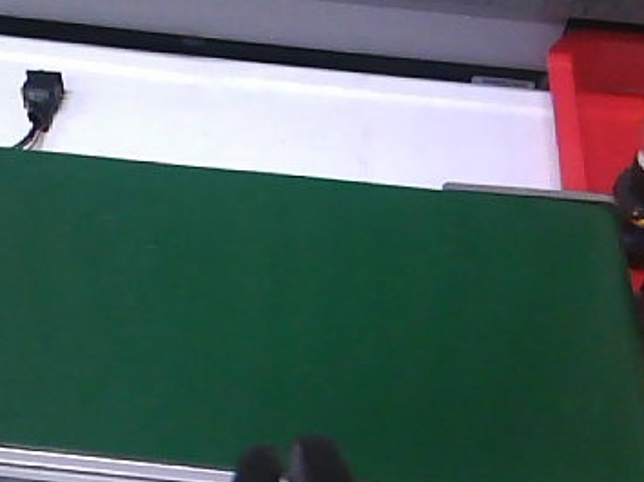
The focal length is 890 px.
Judging from the image, how far is point (229, 397) from point (318, 472), in cm? Digits only.
=> 22.2
Judging from the image, how far is point (392, 415) from point (401, 78), in cm? Digits only.
=> 29.9
Judging from the image, how far is point (311, 366) from point (31, 354), in cm? Digits only.
=> 10.4
